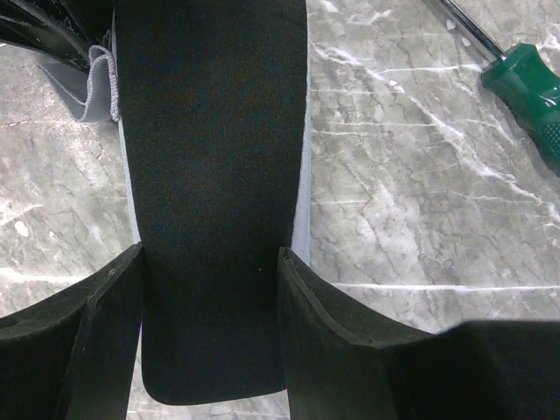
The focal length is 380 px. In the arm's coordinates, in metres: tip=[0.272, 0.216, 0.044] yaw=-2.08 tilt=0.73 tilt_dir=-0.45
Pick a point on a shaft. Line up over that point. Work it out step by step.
Shaft: pixel (493, 45)
Where the gripper would land: (210, 255)
Offset right in the image: about 0.120 m
Offset up in the image: about 0.087 m
Image right, in the arm's axes = (cos(yaw), sin(yaw)) = (cos(-2.08), sin(-2.08)) = (-0.487, -0.873)
Image up, in the arm's axes = (-sin(yaw), cos(yaw)) = (0.873, -0.487)
Move = offset right * image right + offset up * image up = 0.120 * (-0.487, -0.873) + 0.087 * (0.873, -0.487) = (0.018, -0.147) m
Target = tip + move = (0.272, 0.216) + (0.018, -0.147) = (0.290, 0.069) m
Length of the move = sqrt(0.018^2 + (-0.147)^2) = 0.148 m
Lined up already (within 0.02 m)? 0.148 >= 0.02, so no
